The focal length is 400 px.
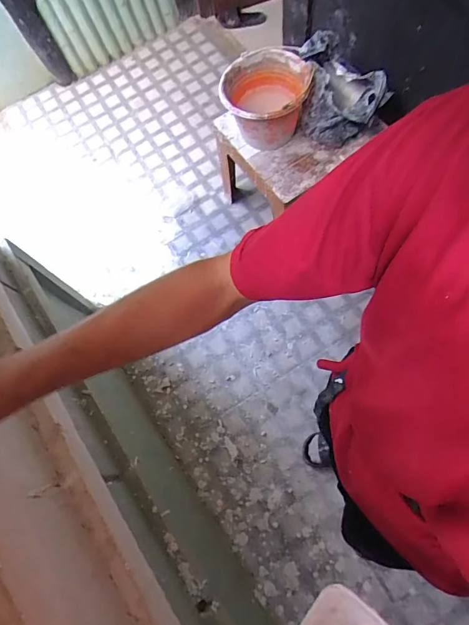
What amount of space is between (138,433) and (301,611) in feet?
2.586

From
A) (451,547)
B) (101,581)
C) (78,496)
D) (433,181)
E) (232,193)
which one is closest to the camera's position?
(433,181)

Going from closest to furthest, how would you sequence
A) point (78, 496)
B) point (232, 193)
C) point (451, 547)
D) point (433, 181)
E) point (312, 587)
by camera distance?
point (433, 181) < point (451, 547) < point (78, 496) < point (312, 587) < point (232, 193)

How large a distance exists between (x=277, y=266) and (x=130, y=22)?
220.9 centimetres

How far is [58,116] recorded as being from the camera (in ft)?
6.809

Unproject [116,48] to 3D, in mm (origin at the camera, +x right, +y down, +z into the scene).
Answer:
(-601, -1348, 2071)

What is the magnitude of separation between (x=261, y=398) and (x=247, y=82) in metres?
1.100

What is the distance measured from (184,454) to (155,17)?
6.689ft

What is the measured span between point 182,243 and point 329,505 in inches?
47.66

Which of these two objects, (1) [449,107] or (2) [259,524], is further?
(2) [259,524]

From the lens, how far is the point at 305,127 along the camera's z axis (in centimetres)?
128.7

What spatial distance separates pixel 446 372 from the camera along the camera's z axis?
0.841 ft

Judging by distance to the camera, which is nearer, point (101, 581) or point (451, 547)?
point (451, 547)

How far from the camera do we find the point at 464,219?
217 millimetres

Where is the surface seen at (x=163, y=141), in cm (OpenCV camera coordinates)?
(-35.0, -84.6, 200.0)

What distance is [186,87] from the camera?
2.077 m

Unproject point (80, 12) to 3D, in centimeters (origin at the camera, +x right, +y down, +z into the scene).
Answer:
(-69.9, -135.7, 183.3)

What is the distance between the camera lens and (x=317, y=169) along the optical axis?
133.9 centimetres

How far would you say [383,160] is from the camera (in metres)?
0.251

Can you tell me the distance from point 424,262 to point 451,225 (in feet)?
0.092

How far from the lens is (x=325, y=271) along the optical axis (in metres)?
0.322

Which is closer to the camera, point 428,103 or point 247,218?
point 428,103

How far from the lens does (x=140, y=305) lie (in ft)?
1.230
